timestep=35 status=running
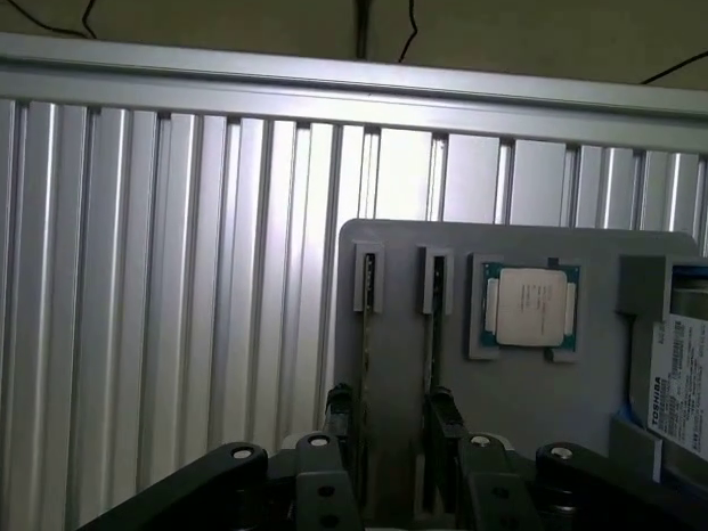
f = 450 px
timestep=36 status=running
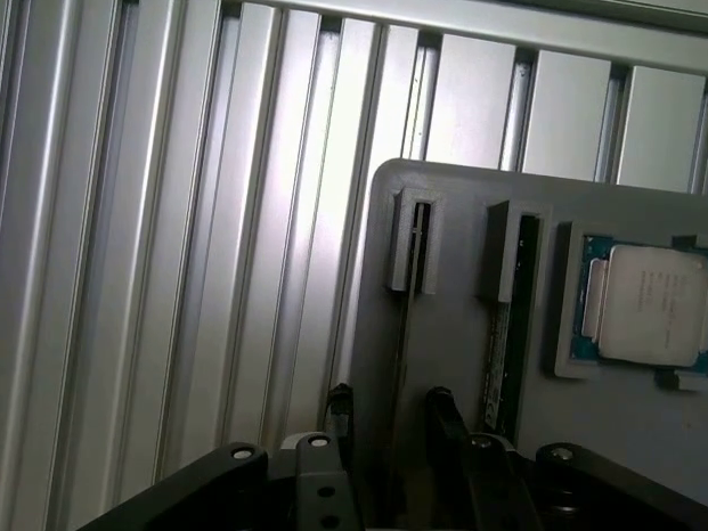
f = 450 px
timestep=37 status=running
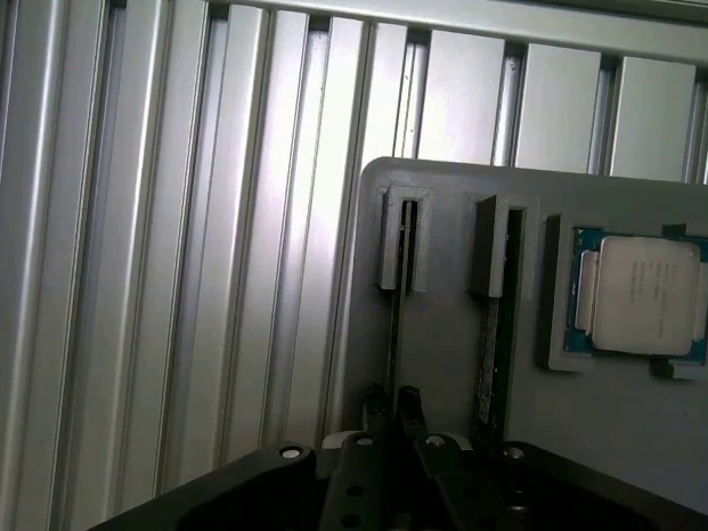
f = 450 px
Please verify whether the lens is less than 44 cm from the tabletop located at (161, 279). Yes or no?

Yes.

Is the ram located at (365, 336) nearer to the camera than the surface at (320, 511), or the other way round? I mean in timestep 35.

surface at (320, 511)

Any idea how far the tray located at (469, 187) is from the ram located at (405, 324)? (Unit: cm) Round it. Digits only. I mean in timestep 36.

6

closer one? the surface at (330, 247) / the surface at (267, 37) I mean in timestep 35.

surface at (330, 247)

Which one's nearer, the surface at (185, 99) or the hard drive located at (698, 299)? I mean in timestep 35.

hard drive located at (698, 299)

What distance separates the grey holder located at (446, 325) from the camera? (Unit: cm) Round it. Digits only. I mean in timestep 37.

17

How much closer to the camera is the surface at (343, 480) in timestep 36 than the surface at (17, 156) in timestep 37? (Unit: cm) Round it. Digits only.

8

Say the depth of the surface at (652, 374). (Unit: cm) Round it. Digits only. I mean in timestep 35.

23

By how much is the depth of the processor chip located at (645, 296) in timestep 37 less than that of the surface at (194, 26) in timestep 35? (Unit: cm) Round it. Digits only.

89

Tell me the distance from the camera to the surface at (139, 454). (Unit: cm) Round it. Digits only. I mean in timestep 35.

25

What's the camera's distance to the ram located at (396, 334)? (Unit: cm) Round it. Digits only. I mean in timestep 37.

16

